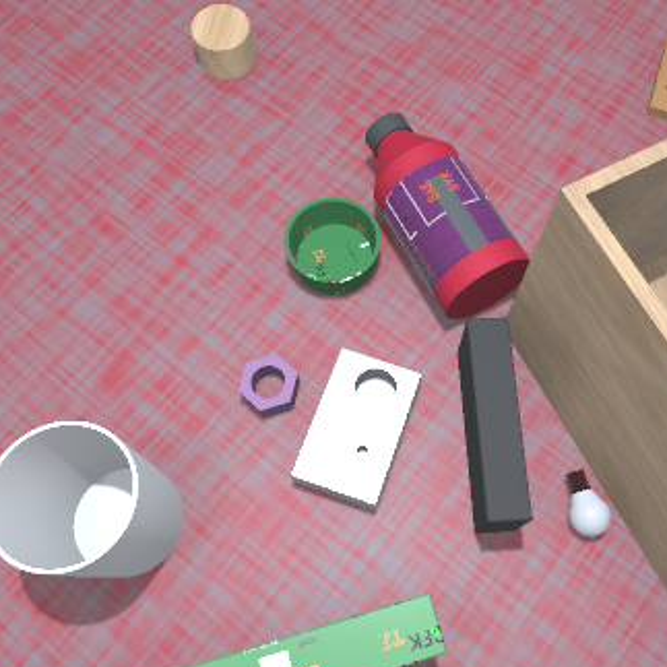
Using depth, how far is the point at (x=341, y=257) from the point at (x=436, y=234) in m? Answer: 0.081
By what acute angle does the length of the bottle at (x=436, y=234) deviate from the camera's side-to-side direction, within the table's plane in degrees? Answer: 63
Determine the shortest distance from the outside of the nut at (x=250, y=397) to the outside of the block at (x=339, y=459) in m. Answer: 0.017
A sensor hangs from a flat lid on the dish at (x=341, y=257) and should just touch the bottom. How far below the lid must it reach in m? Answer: 0.023
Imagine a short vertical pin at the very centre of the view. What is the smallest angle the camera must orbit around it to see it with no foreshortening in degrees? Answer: 67
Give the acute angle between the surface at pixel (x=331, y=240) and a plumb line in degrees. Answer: 90
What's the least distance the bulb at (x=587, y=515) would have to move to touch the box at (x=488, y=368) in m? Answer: 0.031
